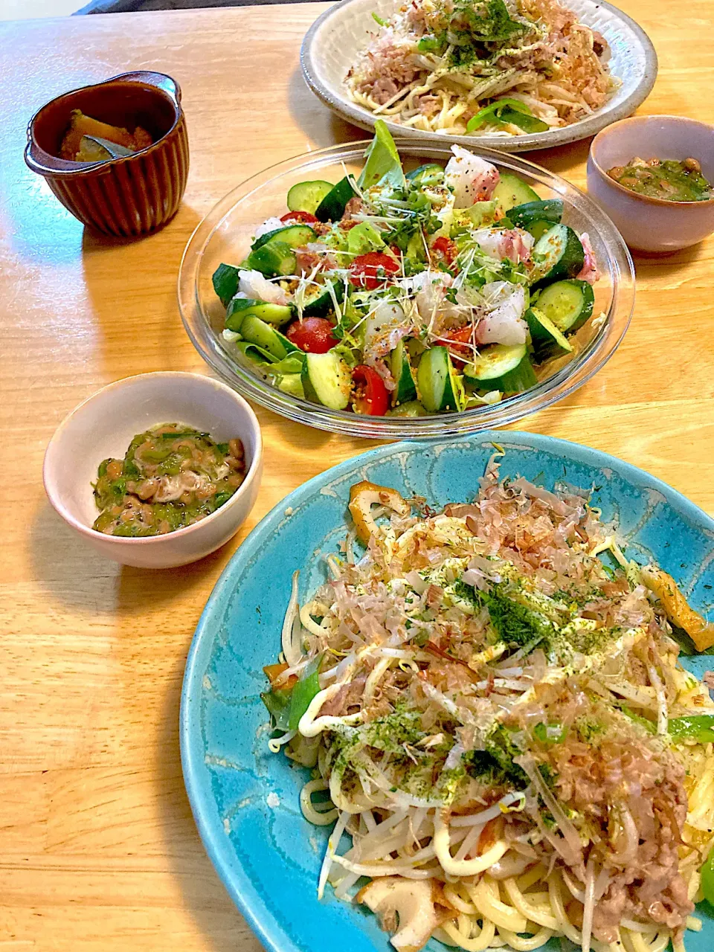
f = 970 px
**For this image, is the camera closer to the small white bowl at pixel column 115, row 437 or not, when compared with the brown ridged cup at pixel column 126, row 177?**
Yes

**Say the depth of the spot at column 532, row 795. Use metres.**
0.314 metres

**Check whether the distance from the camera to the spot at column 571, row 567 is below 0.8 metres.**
Yes

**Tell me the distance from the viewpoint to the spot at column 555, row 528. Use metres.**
0.381 metres

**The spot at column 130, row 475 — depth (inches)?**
15.9 inches

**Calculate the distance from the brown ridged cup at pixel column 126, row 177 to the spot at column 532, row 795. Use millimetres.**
371 millimetres

